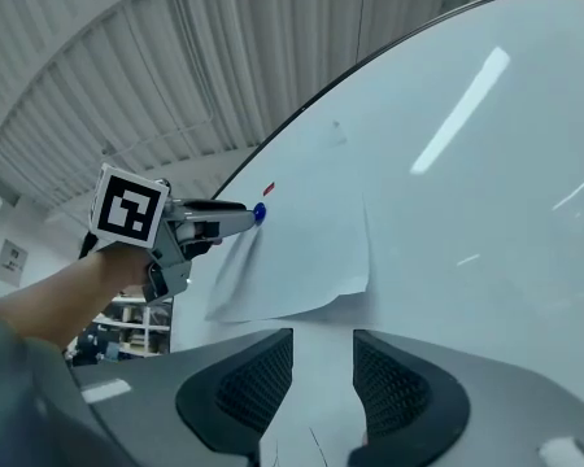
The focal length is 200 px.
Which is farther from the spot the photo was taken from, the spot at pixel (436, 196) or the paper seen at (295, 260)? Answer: the paper seen at (295, 260)
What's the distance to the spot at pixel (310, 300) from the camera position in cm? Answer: 16.8 centimetres
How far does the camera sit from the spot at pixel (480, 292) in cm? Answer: 7.9 centimetres
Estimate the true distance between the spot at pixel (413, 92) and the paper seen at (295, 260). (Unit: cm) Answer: 21.7 centimetres
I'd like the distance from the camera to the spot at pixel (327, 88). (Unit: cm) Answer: 27.9 centimetres
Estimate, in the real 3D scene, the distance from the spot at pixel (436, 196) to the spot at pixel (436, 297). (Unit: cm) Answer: 7.1 centimetres
